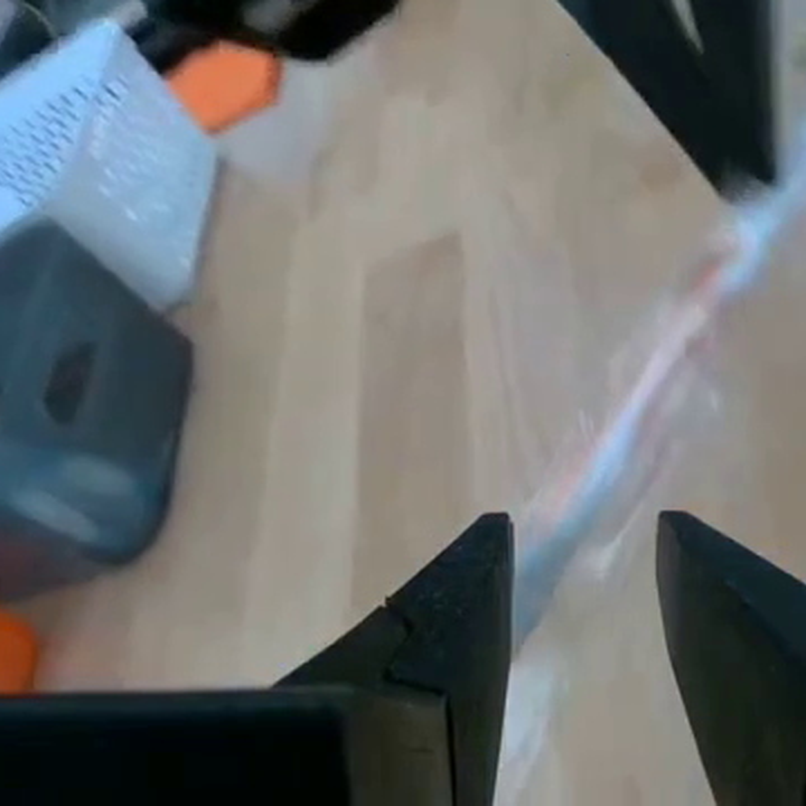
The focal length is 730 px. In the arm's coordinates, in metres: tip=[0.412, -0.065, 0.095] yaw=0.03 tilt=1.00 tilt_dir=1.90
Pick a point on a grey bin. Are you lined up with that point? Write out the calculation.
Grey bin: at (25, 354)
Going straight down, the gripper lands at: (713, 676)
Offset right in the image: about -0.218 m
Offset up in the image: about 0.119 m
Image right, in the arm's axes = (cos(yaw), sin(yaw)) = (cos(0.03), sin(0.03)) = (1.000, 0.030)
Image up, in the arm's axes = (-sin(yaw), cos(yaw)) = (-0.030, 1.000)
Move = offset right * image right + offset up * image up = -0.218 * (1.000, 0.030) + 0.119 * (-0.030, 1.000) = (-0.222, 0.112) m
Target = tip + move = (0.412, -0.065) + (-0.222, 0.112) = (0.190, 0.047) m
Distance to move = sqrt((-0.222)^2 + 0.112^2) = 0.249 m
Lined up (within 0.02 m)? 0.249 >= 0.02, so no
